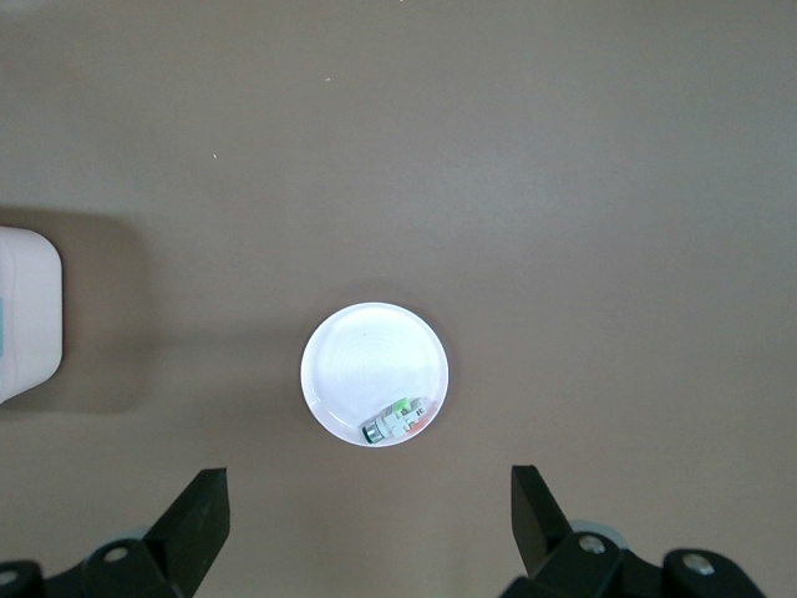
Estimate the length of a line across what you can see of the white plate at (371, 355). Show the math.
Actual size: about 18.3 cm
Opposite edges: (301, 374), (447, 374)
Size in the image = 447 - 301 = 146 px
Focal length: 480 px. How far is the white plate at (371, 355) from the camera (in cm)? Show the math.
Depth = focal length * actual size / size in the image = 480 * 18.3 / 146 = 60.2 cm
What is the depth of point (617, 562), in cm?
9.8
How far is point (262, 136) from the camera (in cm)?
58.5
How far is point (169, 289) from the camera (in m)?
0.607
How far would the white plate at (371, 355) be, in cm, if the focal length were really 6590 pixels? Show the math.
Depth = focal length * actual size / size in the image = 6590 * 18.3 / 146 = 826.0 cm
